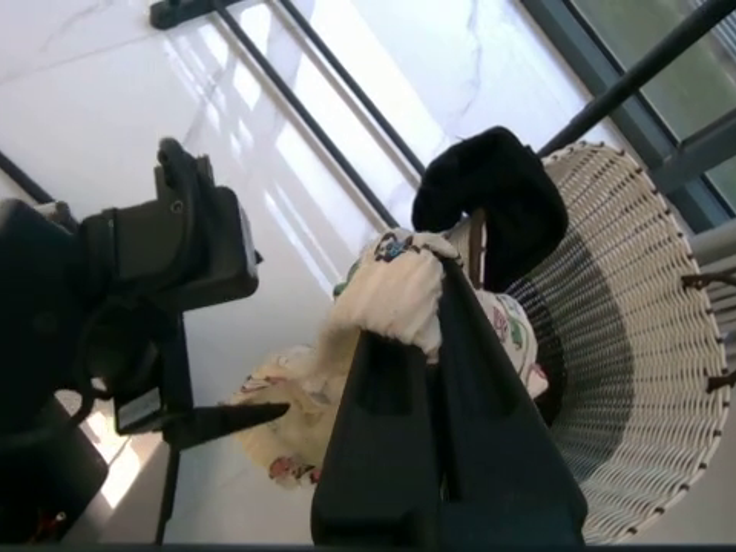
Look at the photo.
How far into the scene is the spot at 3,83, counting from the camera in centimeters? Just the number.
86.0

Compute the depth of the spot at 295,157 in camera coordinates. Use centimeters. Just the number.
101.6

Depth reading at the spot at 278,85 in centimeters? Just the number.
104.4

In three-dimensional space, how far apart are the spot at 3,83 and the spot at 718,98 in centimeters? Just the number.
151.5

Could you estimate how far the spot at 726,195 is from the camera in centimeters? Just the number.
124.1

The spot at 620,364 is it farther from camera than the spot at 718,98? Yes or no?
no

Depth estimate for the spot at 430,157, please. Use centimeters. Just the number.
112.9

